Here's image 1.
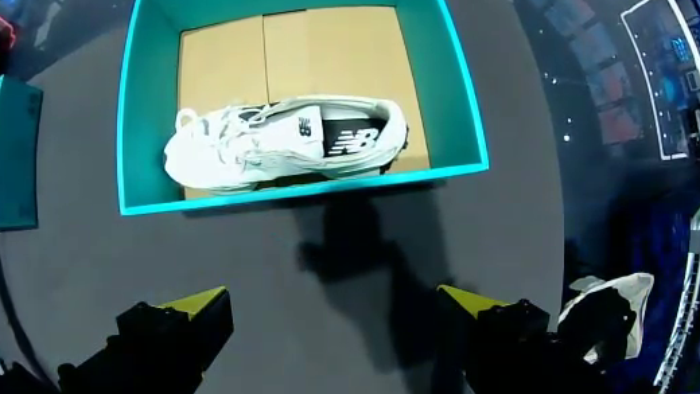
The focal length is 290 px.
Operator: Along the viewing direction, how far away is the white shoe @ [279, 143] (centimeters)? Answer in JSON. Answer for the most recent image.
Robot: {"answer_cm": 27.5}
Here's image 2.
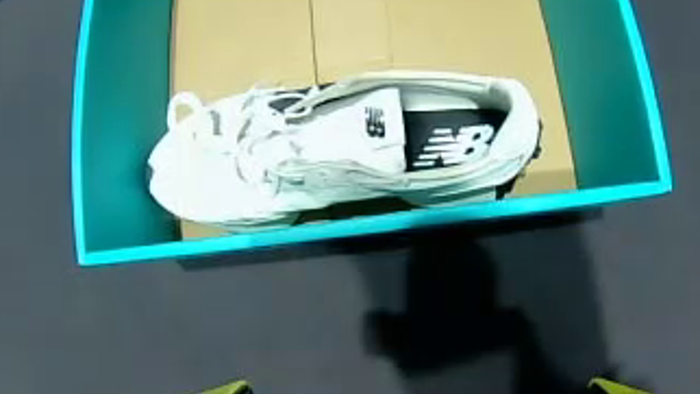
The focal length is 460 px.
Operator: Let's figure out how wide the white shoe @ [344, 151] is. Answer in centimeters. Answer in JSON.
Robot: {"answer_cm": 7.8}
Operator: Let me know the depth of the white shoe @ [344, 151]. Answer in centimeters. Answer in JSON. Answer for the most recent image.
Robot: {"answer_cm": 27.4}
